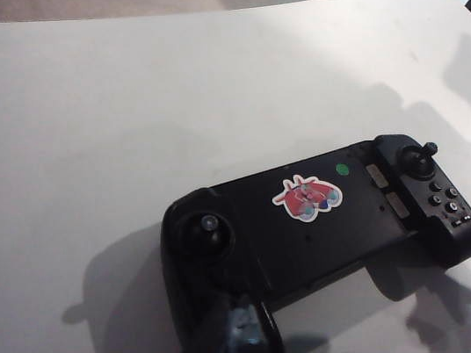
Question: Lateral offset direction of the reddish sticker relative to the TCP: left or right?
Answer: right

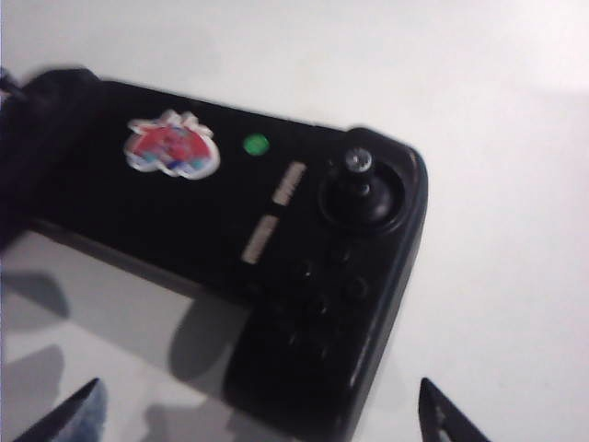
Question: Lateral offset direction of the green light relative to the TCP: left or right?
Answer: left

